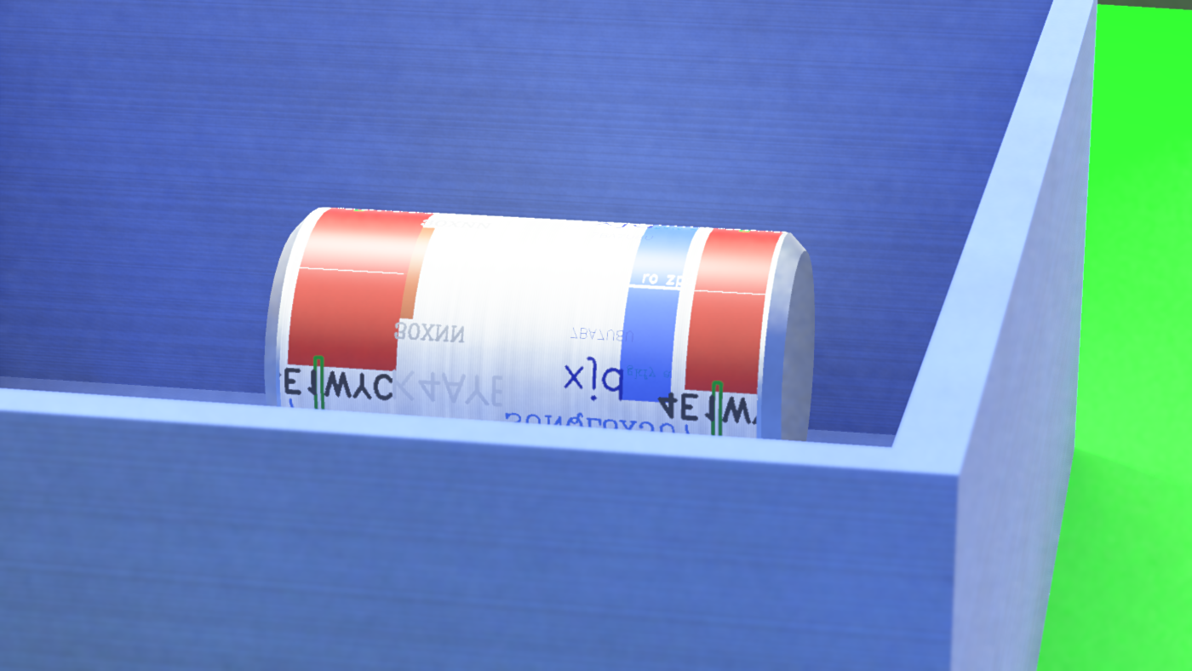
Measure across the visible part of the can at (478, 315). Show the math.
Physical size ≈ 13.0 cm
Opposite edges: (269, 302), (814, 338)
Size in pixels = √((814 - 269)² + (338 - 302)²) = 546 px
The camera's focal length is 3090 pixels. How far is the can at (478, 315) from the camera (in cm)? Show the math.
Distance = focal length × physical size / size in pixels = 3090 × 13.0 / 546 = 73.6 cm
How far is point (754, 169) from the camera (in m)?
0.78
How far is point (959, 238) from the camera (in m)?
0.78
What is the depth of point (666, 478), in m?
0.39
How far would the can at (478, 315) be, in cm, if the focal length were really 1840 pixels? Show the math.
Distance = focal length × physical size / size in pixels = 1840 × 13.0 / 546 = 43.8 cm
